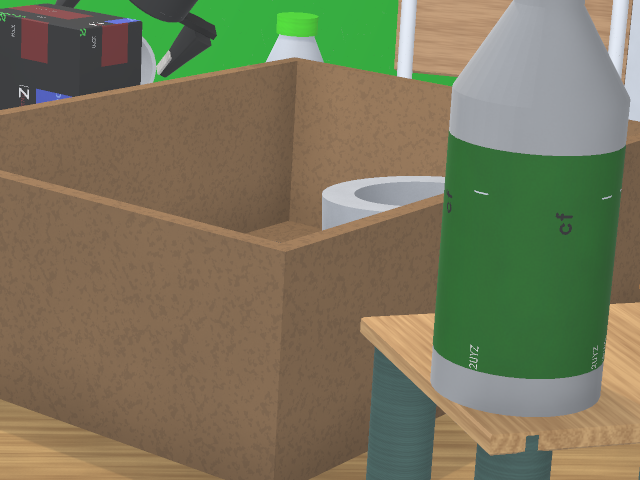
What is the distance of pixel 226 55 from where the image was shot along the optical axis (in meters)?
4.767

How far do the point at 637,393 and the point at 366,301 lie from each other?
0.211 metres

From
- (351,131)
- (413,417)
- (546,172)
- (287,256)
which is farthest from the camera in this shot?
(351,131)

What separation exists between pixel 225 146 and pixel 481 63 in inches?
23.55

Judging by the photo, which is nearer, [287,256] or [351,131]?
[287,256]

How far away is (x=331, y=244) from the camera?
0.862m

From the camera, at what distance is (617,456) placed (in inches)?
36.91

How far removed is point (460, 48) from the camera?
3.355 metres

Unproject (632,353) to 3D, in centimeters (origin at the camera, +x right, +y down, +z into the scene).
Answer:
(12.9, 4.7, 75.9)

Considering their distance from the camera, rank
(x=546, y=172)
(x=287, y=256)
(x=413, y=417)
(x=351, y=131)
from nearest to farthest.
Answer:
(x=546, y=172)
(x=413, y=417)
(x=287, y=256)
(x=351, y=131)

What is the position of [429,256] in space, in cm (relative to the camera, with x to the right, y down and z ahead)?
(5.6, 0.8, 93.6)

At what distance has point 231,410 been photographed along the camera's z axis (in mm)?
871

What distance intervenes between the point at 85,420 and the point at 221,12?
3856mm

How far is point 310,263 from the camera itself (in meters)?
0.851

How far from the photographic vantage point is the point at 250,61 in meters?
4.810

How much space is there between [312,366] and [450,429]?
12.2 cm

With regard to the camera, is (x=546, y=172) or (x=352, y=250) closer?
(x=546, y=172)

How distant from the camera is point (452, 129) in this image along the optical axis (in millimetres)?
680

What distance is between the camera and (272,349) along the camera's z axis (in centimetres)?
84.8

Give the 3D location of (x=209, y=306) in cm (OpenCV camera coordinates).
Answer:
(-5.2, 3.1, 86.7)

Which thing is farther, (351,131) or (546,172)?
(351,131)

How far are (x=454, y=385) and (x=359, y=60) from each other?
170.63 inches

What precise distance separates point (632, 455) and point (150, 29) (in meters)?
3.791
